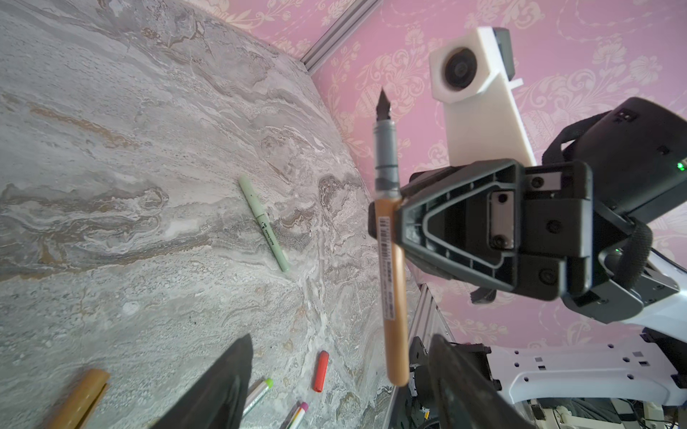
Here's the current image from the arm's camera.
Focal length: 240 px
[request] Should the end effector go left or right so it's aligned with the tan-brown pen @ (387, 186)?
[reply] right
[request] What is the distance that the fingertips are from the pale green pen @ (247, 186) in inches?
[reply] 11.2
[request] From where this photo was taken, how far away is the red cap @ (323, 361) in inches?
[reply] 12.4
[request] To line the hand up with the red cap @ (323, 361), how far left or right, and how far up or down in inches? Count left and down as positive.
[reply] 0.9, 8.6
[request] What's the approach-axis offset to the tan-brown pen @ (387, 186) from the fingertips in inches?
[reply] 1.1
